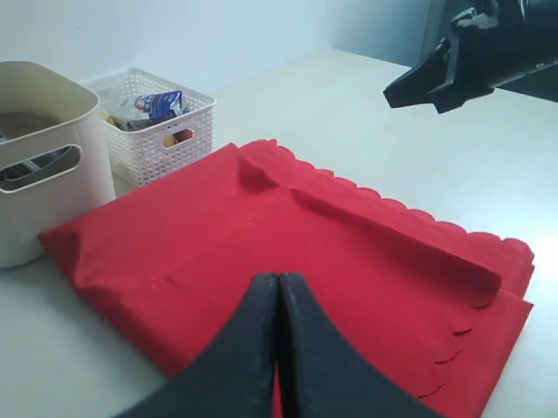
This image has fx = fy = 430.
What's the camera-distance offset of the cloth at (288, 245) beyond the point at (243, 341)?
1) 695 millimetres
2) 389 millimetres
2
how far away is the point at (382, 104) from the camera in this shot
1) 500 millimetres
2) 816 millimetres
3) 1331 millimetres
4) 2170 millimetres
2
Along the viewing direction, how far away is the point at (45, 56)?
1) 228 millimetres
2) 374 millimetres
3) 616 millimetres
4) 138 millimetres
3
